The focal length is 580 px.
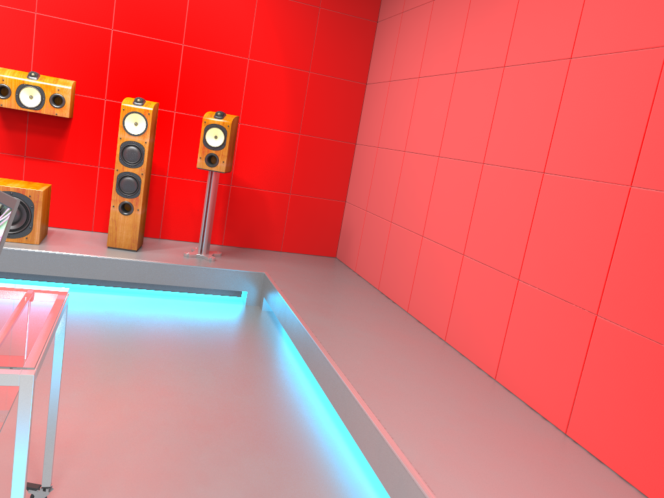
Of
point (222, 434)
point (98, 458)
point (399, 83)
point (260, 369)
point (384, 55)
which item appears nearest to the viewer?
point (98, 458)

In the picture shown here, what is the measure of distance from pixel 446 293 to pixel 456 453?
1365 mm

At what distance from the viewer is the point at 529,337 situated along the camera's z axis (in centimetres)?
255

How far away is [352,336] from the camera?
304cm

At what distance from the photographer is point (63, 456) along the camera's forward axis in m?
2.00

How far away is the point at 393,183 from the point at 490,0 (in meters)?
1.37

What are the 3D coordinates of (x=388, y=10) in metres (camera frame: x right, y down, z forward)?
(0.45, -1.87, 4.52)

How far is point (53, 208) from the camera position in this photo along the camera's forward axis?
14.1 feet

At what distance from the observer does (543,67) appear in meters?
2.66

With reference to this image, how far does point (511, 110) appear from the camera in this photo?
112 inches

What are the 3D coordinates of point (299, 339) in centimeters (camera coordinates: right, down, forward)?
(-18, 49, 310)

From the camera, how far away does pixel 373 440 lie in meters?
2.09

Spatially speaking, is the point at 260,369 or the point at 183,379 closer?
the point at 183,379

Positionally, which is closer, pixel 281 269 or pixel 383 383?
pixel 383 383

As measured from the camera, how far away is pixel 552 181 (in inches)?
99.2

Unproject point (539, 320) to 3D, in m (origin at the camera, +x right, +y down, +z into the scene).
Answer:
(0.90, 0.31, 2.51)

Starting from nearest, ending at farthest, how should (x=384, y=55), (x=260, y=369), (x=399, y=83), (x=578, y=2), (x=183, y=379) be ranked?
(x=578, y=2), (x=183, y=379), (x=260, y=369), (x=399, y=83), (x=384, y=55)

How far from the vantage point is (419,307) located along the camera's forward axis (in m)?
3.53

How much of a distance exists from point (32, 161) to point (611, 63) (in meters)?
3.81

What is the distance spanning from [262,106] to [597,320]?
126 inches

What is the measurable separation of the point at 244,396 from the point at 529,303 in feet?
4.51

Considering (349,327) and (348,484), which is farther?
(349,327)

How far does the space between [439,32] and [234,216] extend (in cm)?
213
